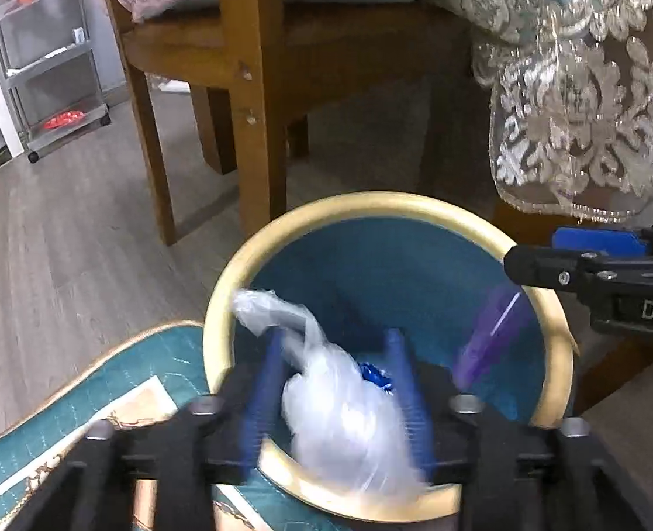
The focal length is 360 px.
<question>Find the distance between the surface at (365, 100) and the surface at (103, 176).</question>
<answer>approximately 0.830 m</answer>
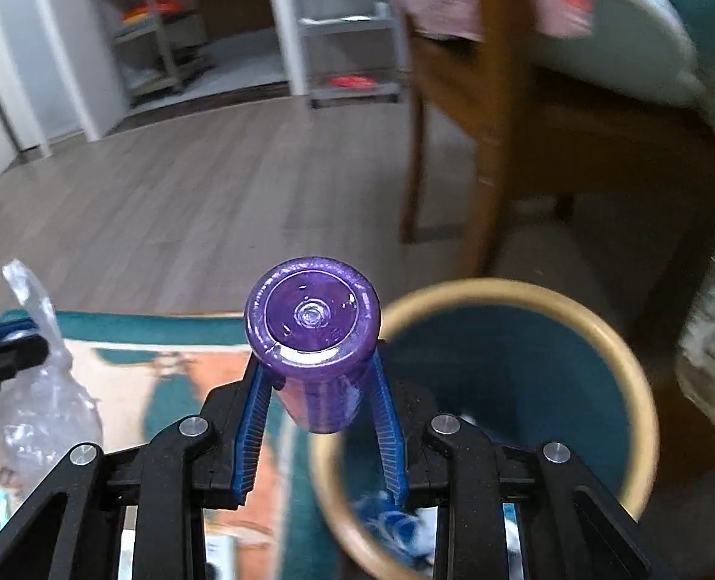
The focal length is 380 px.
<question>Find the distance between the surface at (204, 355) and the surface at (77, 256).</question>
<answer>approximately 0.829 m</answer>
